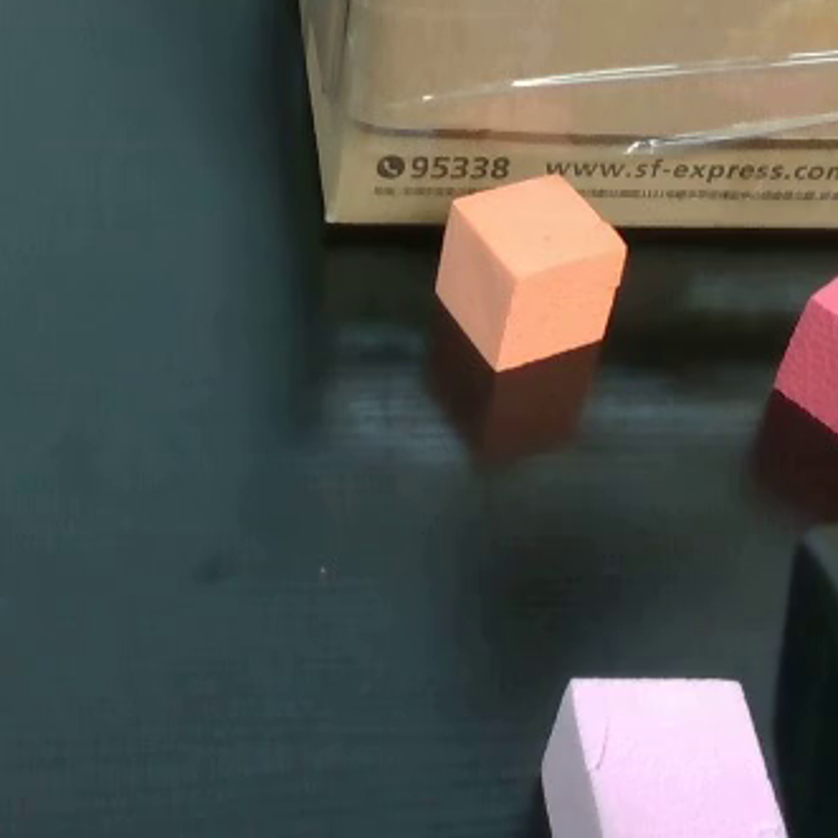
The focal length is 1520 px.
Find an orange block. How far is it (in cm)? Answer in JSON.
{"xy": [530, 274], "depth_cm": 40.0}
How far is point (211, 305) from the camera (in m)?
0.431
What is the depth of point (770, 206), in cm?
46.5
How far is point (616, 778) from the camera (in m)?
0.291
